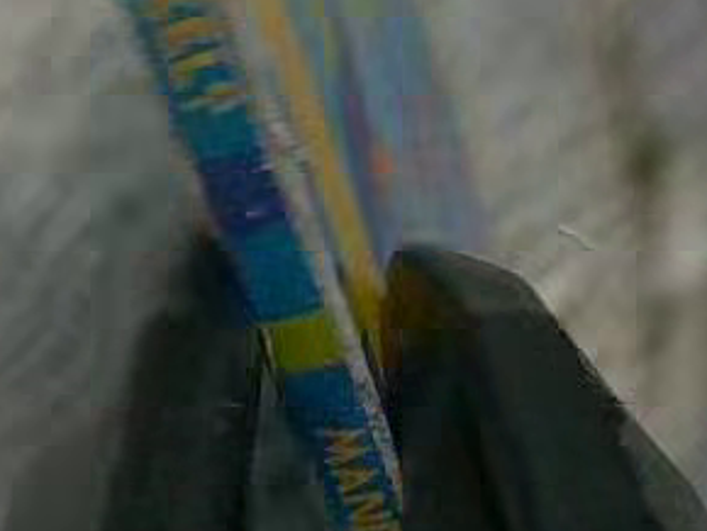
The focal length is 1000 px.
Question: In this picture, how far from the camera is point [491, 349]? Roughly is fine.
Answer: 75 millimetres

Question: Depth of point [344, 388] from the viewer? Roughly is fine.
Answer: 84 millimetres

Question: camera to point [549, 432] distance pls
Roughly is fine.
Answer: 69 millimetres

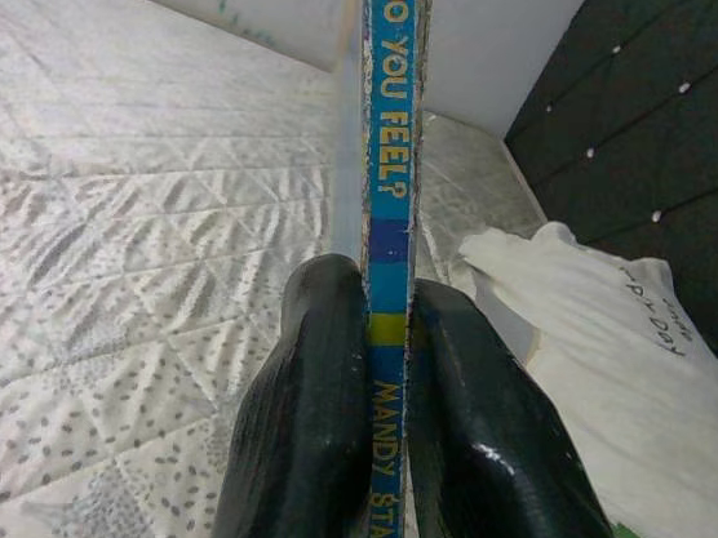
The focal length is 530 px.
Question: In this picture, how far from the camera is point [251, 428]? Roughly is fine.
Answer: 66 millimetres

Question: Depth of point [461, 165] from the viewer? Roughly is fine.
Answer: 1201 millimetres

Question: camera to point [402, 394] distance pls
Roughly is fine.
Answer: 84 millimetres

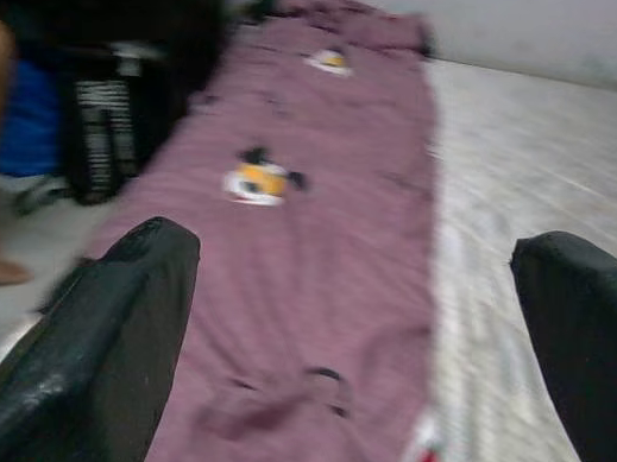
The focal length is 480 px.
Question: In this picture, how far from the camera is point [442, 340]? Roughly is fine.
Answer: 530 millimetres

Question: Depth of point [213, 94] from the viewer? Roughly is fine.
Answer: 913 millimetres

Question: camera to point [381, 387] distance pls
Roughly is fine.
Answer: 434 millimetres

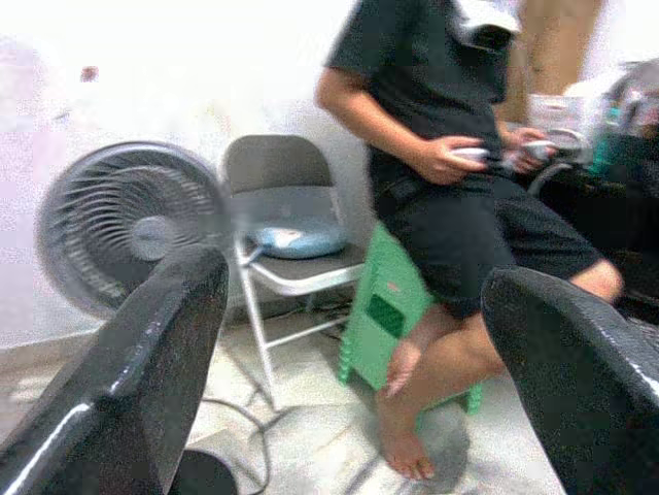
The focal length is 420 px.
Question: In this picture, how far from the camera is point [16, 57]? Roughly is fine.
Answer: 982 millimetres

Question: Depth of point [393, 256] from the viewer? Roughly is fine.
Answer: 1035 millimetres

Question: camera to point [104, 336] distance pls
Roughly is fine.
Answer: 63 millimetres

